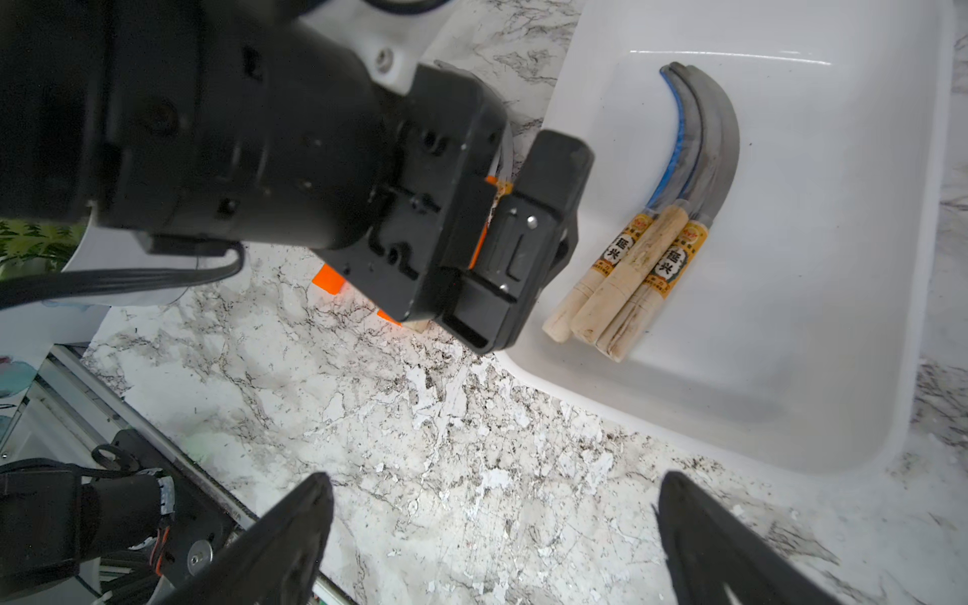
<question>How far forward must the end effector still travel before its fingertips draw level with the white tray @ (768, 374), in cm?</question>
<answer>14.7 centimeters</answer>
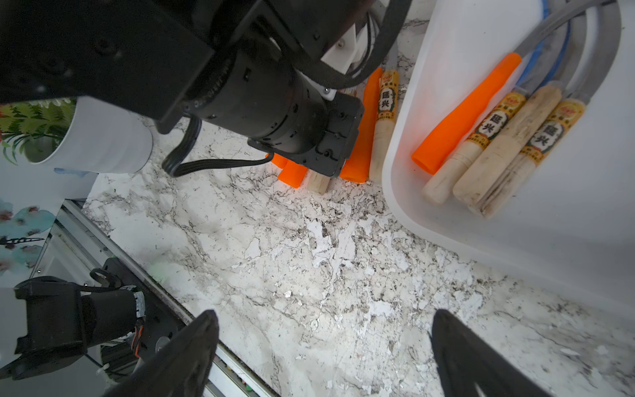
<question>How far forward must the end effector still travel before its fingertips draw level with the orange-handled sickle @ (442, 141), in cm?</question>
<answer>18.4 centimeters</answer>
